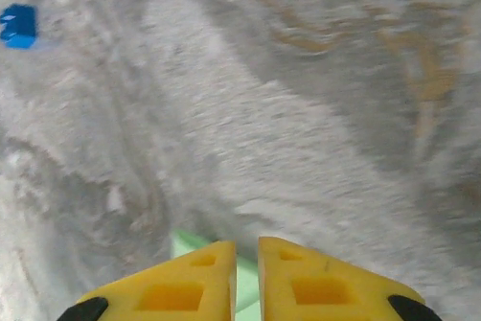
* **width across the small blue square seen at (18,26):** 3.0 cm
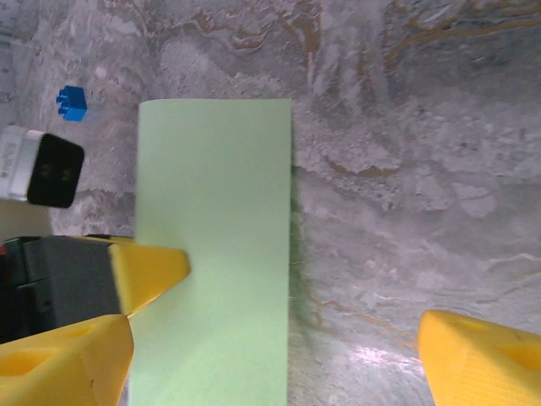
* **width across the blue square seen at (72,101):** 3.6 cm
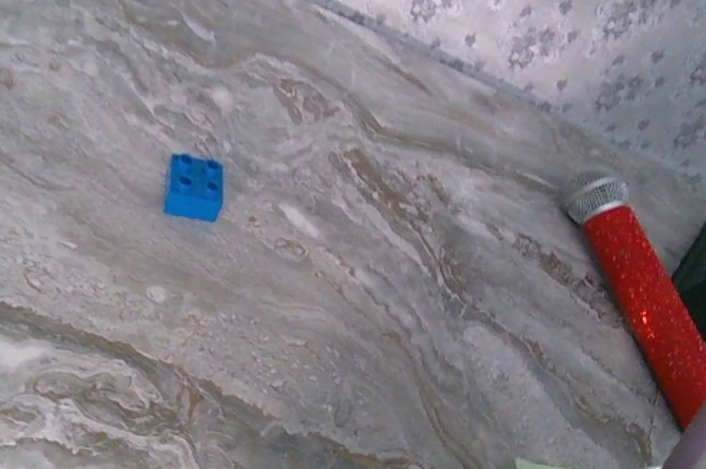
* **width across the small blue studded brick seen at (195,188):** 3.4 cm
